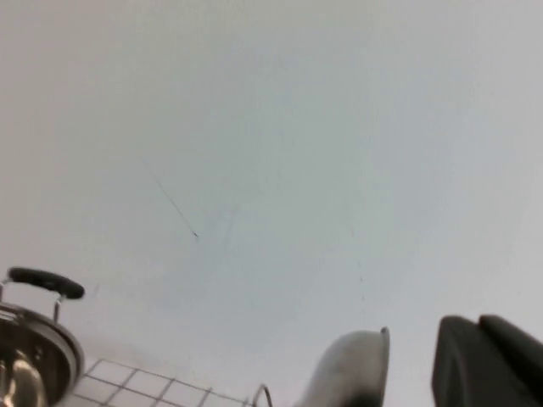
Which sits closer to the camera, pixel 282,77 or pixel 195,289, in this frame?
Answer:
Pixel 282,77.
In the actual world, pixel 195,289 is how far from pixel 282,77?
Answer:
270 millimetres.
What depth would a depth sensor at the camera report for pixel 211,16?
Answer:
541 millimetres.
